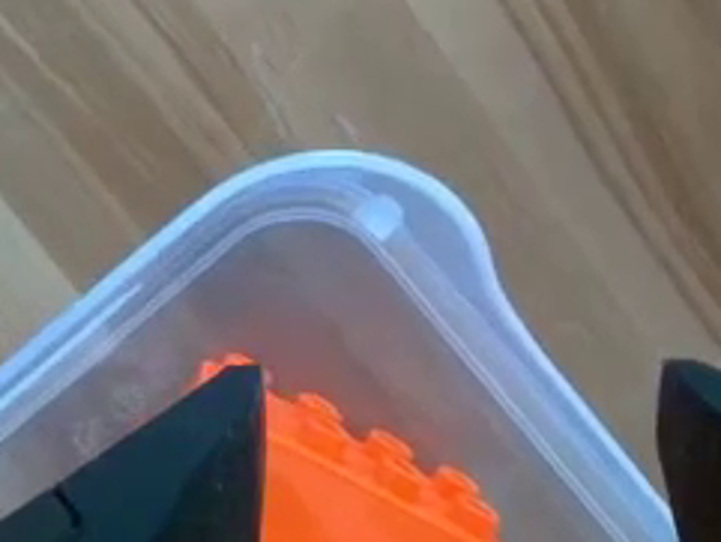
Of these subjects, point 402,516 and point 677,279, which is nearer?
point 402,516

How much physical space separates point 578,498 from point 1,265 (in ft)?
0.436

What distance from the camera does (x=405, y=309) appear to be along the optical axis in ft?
0.675

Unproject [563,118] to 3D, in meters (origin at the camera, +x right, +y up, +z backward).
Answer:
(0.044, 0.033, -0.206)

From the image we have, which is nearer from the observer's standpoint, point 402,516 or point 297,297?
point 402,516

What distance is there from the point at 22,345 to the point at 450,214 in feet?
0.302

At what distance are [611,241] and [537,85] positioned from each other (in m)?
0.038

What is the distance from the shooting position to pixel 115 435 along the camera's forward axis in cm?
20.5

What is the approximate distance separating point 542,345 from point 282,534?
0.235 ft

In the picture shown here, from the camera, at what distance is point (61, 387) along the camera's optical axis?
20.1cm

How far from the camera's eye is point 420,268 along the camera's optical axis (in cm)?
20.5

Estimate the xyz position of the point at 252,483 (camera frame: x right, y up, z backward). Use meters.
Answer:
(-0.010, -0.021, -0.096)

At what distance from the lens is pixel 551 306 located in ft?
0.692

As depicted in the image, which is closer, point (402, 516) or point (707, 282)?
point (402, 516)

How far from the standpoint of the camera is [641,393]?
0.216 metres

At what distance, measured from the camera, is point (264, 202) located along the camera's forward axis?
20.1cm

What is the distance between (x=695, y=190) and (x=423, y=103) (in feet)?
0.209

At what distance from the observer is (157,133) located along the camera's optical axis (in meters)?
0.198

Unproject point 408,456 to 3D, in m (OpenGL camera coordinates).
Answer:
(0.010, -0.037, -0.195)

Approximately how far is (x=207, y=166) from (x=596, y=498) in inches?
4.40

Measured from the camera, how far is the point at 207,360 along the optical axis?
202 millimetres
